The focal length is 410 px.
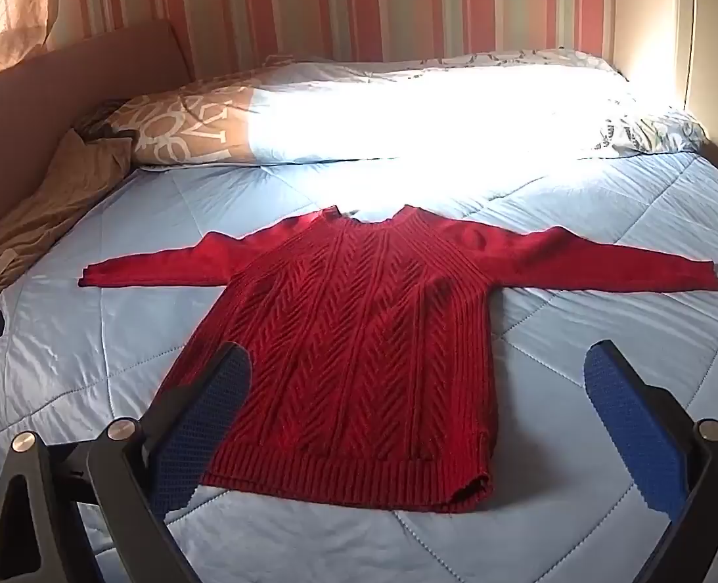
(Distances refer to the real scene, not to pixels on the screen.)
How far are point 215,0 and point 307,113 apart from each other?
130.6 cm

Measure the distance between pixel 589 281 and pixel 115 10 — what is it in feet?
7.253

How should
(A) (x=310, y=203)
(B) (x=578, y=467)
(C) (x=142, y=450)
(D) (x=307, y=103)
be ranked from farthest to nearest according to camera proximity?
(D) (x=307, y=103)
(A) (x=310, y=203)
(B) (x=578, y=467)
(C) (x=142, y=450)

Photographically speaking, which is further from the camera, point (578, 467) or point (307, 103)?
point (307, 103)

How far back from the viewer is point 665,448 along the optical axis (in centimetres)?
6.2

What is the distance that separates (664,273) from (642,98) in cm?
78.6

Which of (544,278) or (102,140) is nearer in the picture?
(544,278)

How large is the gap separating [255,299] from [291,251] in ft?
0.412

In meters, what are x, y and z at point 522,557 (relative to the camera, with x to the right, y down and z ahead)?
(0.131, 0.244, 0.283)

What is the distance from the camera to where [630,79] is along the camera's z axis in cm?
126.1

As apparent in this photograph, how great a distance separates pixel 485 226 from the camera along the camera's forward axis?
680mm

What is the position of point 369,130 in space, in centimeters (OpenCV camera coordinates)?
(2.0, -39.7, 95.2)

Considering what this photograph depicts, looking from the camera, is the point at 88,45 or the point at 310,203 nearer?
the point at 310,203

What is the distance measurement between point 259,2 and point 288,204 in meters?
1.423

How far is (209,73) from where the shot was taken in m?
1.857

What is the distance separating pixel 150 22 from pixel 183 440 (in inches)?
89.68

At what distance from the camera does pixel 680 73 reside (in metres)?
0.898

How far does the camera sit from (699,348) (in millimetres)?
387

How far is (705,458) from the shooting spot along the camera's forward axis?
52mm

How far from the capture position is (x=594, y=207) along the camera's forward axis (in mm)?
680

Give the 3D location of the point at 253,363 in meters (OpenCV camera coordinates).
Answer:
(-0.137, 0.094, 0.508)

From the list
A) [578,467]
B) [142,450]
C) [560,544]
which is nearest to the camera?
[142,450]

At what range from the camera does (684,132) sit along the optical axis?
0.792 metres
